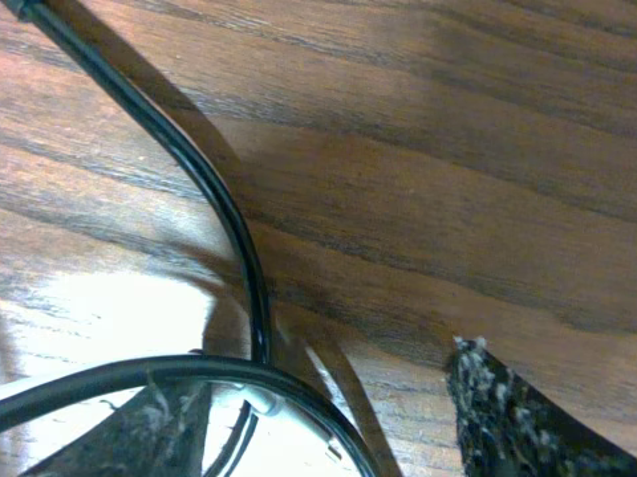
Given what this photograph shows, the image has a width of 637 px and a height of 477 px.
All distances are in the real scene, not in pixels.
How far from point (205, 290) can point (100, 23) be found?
0.190 ft

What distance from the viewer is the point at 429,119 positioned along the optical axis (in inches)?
3.47

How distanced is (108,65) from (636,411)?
0.141m

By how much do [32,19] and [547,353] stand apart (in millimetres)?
130

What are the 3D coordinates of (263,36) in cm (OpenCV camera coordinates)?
(-1.1, -4.0, 8.5)

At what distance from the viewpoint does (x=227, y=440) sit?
0.332ft

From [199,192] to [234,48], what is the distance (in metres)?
0.030

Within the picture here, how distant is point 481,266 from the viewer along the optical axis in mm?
94

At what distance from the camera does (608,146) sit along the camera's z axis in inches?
3.51

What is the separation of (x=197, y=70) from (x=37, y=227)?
48 mm

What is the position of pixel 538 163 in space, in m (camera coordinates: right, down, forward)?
(0.046, -0.016, 0.090)

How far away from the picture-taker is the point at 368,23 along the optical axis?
8.4 centimetres

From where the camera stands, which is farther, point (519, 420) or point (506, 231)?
point (506, 231)

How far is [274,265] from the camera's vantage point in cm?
9.4

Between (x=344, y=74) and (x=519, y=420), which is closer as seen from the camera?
(x=519, y=420)

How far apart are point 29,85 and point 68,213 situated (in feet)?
0.088

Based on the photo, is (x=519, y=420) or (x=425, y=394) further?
(x=425, y=394)

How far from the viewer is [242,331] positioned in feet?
0.319

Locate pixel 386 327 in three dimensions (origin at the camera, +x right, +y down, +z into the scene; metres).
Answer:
(0.015, 0.020, 0.097)

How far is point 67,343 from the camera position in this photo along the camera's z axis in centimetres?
9.8

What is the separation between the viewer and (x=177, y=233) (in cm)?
9.3
